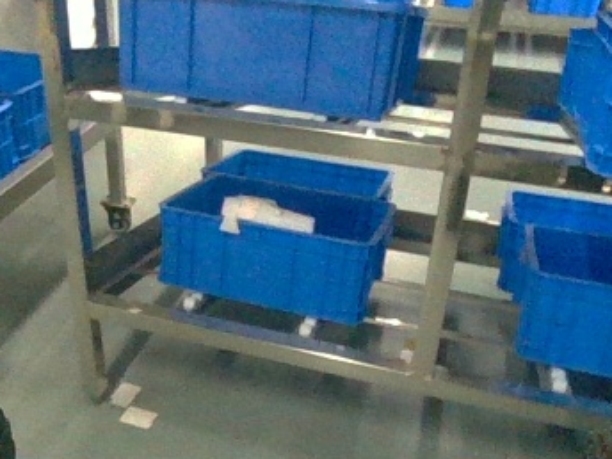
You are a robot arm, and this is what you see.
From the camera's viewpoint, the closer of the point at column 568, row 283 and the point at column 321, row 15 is the point at column 321, row 15.
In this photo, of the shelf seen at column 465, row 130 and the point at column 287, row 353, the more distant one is the point at column 287, row 353.
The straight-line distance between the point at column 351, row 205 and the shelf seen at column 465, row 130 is 2.0 feet.
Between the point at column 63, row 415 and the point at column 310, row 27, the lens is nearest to the point at column 310, row 27.
